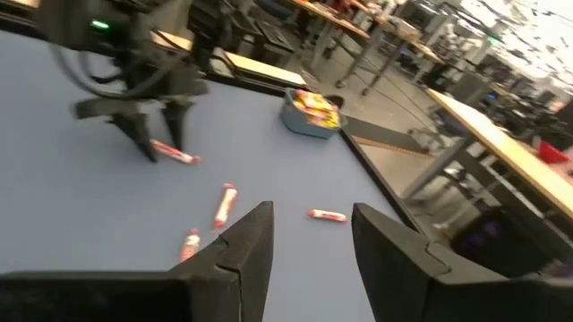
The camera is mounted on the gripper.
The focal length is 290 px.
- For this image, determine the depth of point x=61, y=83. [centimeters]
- Around 43.1 cm.
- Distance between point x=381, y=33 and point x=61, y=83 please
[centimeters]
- Around 381.1 cm.
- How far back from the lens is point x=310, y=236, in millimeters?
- Around 454 mm.
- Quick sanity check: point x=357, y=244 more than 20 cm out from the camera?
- No.
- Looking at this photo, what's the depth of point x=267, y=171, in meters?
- Around 0.519 m.
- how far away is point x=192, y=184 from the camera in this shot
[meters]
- Around 0.414 m.
